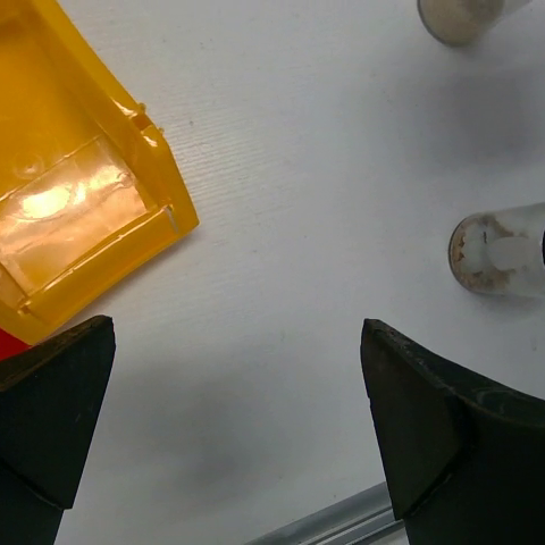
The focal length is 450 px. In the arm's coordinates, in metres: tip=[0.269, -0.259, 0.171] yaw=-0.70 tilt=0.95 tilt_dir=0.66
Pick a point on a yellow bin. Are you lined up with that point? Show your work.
Yellow bin: at (41, 187)
Where the gripper would land if lowered straight down: (180, 310)
Error right in the picture ~ -0.087 m
Error up in the picture ~ 0.076 m
Picture right, in the arm's axes = (cos(yaw), sin(yaw)) = (cos(-0.70), sin(-0.70)) = (0.765, -0.644)
Picture up, in the arm's axes = (-sin(yaw), cos(yaw)) = (0.644, 0.765)
Move = error right * picture right + error up * picture up = -0.087 * (0.765, -0.644) + 0.076 * (0.644, 0.765) = (-0.018, 0.114) m
Target = tip + move = (0.269, -0.259) + (-0.018, 0.114) = (0.251, -0.145) m
Length of the move = sqrt((-0.018)**2 + 0.114**2) = 0.115 m
Lined up (within 0.02 m)? 0.115 >= 0.02, so no
